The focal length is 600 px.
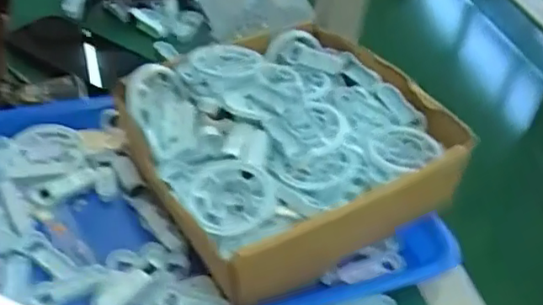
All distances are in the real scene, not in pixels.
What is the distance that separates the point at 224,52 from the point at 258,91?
0.052m

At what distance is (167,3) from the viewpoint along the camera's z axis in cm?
64.8

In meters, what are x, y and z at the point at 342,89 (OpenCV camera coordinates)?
(0.057, -0.050, 0.484)

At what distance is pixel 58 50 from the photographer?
0.607 metres

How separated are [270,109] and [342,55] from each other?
0.090m

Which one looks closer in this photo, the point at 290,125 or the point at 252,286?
the point at 252,286

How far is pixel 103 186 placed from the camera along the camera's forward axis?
1.533 feet

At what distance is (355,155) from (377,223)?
0.166 ft

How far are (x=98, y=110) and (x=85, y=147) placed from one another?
0.108ft

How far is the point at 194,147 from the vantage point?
42.1 centimetres

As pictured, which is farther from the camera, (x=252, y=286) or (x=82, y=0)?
(x=82, y=0)

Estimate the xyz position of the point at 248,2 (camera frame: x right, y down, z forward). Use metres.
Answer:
(-0.024, -0.157, 0.634)

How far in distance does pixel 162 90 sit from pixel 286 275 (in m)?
0.163

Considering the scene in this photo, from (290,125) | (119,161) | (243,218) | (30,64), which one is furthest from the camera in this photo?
(30,64)

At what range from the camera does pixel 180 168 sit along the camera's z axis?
41.8cm

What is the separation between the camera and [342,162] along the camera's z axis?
41.4 centimetres

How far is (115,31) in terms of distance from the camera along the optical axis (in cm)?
64.2

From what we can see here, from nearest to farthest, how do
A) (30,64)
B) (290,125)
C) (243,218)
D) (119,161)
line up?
(243,218) < (290,125) < (119,161) < (30,64)

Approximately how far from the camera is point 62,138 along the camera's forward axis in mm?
503

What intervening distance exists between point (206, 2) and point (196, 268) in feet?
1.162

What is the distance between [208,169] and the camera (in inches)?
15.97

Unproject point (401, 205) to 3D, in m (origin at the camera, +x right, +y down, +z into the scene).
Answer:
(0.087, 0.035, 0.402)

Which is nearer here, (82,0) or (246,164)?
(246,164)
